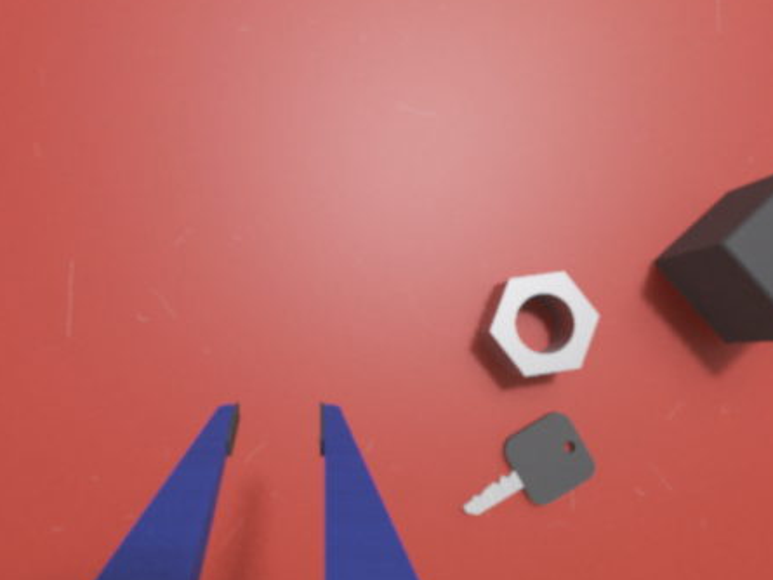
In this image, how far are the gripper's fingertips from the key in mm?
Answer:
roughly 121 mm
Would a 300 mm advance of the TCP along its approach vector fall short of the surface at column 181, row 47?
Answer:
no
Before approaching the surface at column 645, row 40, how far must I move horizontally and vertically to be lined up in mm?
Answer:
129 mm right, 76 mm up
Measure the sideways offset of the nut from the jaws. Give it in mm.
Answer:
92 mm right
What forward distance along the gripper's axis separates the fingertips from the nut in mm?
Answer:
roughly 81 mm
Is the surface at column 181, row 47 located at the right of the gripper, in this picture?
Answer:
no
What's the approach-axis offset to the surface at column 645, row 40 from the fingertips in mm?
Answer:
roughly 138 mm
